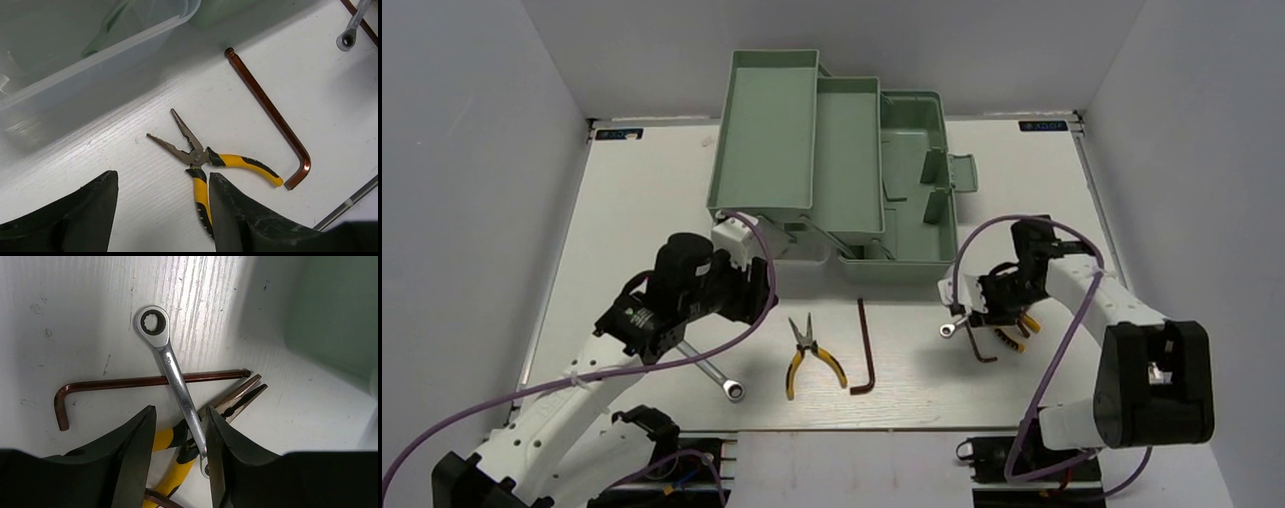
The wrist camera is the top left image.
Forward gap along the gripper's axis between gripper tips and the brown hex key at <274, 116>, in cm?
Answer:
The brown hex key at <274, 116> is 15.5 centimetres ahead.
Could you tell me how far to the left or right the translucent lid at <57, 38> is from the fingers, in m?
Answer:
Should be 0.115 metres to the left.
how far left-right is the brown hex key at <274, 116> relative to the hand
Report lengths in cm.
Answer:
Should be 12.5 centimetres to the right.
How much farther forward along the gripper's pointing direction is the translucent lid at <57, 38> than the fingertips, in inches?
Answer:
I'd say 7.3 inches.
